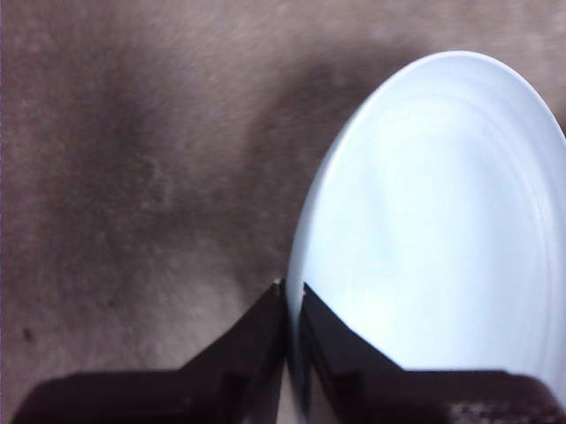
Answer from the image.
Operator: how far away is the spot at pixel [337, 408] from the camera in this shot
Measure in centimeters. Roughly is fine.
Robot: 7 cm
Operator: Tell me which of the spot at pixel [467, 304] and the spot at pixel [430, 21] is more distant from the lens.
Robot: The spot at pixel [430, 21]
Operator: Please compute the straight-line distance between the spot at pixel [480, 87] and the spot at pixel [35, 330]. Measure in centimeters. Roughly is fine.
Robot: 21 cm
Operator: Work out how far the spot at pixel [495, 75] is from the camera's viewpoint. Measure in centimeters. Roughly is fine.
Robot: 18 cm
